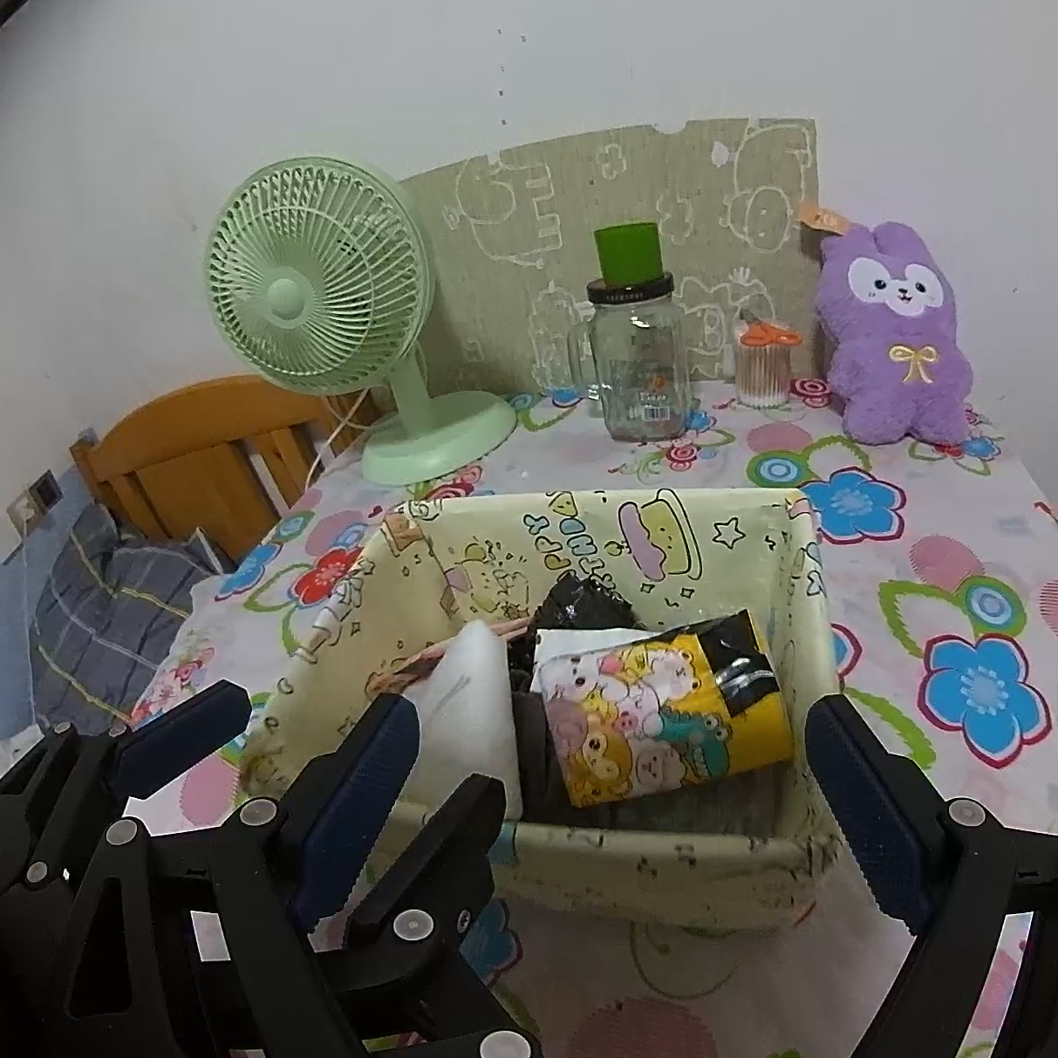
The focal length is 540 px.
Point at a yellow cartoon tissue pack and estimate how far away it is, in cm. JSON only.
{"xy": [685, 706], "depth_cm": 16.3}
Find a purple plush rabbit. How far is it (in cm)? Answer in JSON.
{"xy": [903, 376], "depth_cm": 37.8}
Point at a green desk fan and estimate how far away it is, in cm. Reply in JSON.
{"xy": [321, 282], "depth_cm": 31.9}
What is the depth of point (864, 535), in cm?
33.1
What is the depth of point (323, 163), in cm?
26.9
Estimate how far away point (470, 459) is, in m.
0.49
